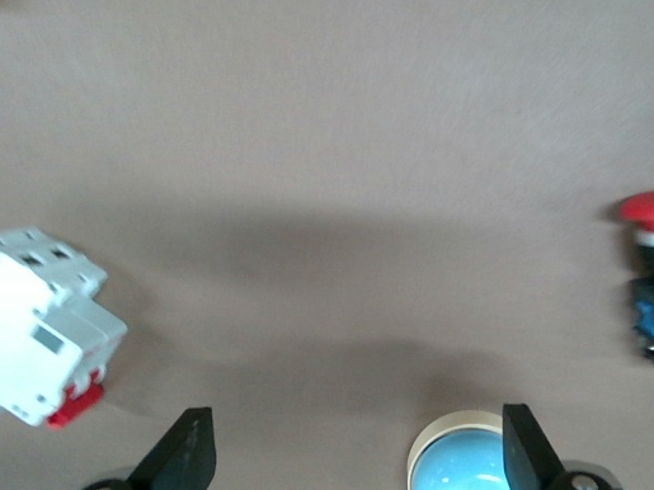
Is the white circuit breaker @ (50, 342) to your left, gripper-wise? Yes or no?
yes
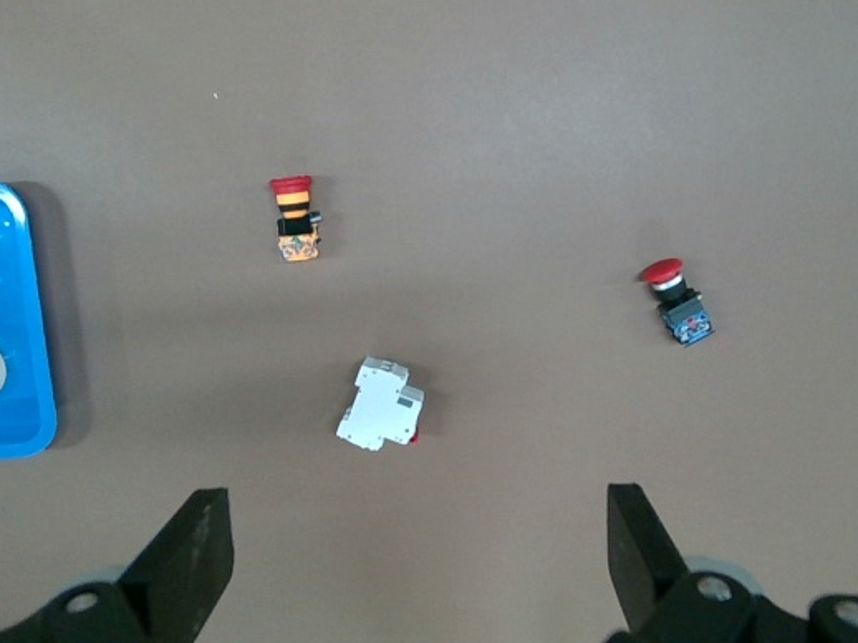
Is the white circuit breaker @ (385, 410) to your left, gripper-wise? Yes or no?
yes
